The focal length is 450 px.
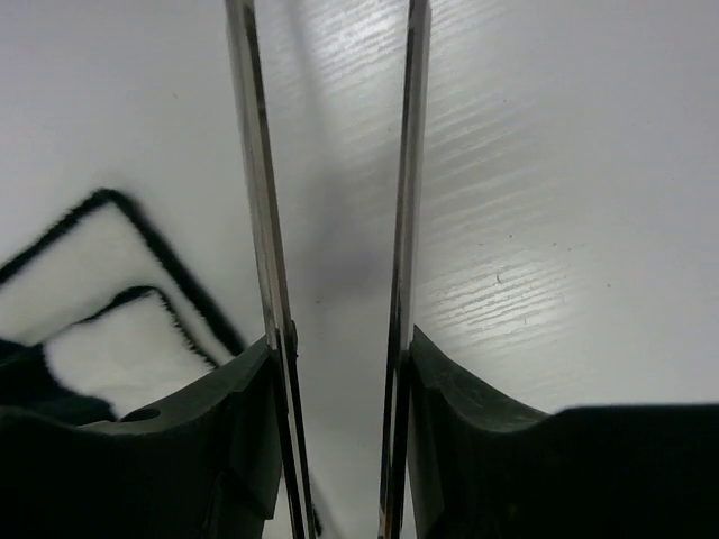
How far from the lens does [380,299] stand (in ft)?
0.597

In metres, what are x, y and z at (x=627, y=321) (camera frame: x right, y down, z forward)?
(0.110, 0.020, 0.182)

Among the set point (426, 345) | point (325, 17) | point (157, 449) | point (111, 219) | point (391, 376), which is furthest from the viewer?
point (391, 376)

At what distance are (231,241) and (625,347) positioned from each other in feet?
0.554

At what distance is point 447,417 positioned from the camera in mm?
72

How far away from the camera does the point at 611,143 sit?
159 millimetres

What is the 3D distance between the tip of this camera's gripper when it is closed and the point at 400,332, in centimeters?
3.7

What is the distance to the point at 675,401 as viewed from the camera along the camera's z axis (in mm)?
194

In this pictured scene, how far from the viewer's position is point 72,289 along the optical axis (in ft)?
0.580

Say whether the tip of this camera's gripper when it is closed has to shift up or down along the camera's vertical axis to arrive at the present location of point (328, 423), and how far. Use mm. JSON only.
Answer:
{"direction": "down", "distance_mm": 50}

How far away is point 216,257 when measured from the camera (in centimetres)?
17.7

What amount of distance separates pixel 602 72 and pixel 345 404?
0.164m

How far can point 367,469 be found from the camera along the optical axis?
0.211 m

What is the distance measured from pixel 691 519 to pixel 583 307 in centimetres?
16.7

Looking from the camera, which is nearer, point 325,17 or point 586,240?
point 325,17

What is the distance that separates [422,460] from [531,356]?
0.122m

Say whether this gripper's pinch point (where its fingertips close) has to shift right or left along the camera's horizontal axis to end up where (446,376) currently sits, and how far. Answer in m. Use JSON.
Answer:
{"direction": "right", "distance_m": 0.023}

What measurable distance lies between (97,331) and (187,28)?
0.121 meters

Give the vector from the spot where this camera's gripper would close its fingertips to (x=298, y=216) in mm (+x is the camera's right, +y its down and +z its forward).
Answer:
(-19, -41, 22)

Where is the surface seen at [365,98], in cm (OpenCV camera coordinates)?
(0.1, -6.2, 15.7)

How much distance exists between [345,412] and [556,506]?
173 mm

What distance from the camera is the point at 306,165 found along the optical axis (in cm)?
16.5

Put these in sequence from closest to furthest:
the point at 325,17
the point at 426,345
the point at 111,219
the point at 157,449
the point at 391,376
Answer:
the point at 157,449 → the point at 426,345 → the point at 325,17 → the point at 111,219 → the point at 391,376

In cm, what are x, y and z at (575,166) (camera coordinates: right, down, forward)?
(7.9, -3.9, 16.3)

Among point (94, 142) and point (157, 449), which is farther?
point (94, 142)

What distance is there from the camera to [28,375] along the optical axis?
18.5 centimetres

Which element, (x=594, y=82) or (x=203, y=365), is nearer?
(x=594, y=82)
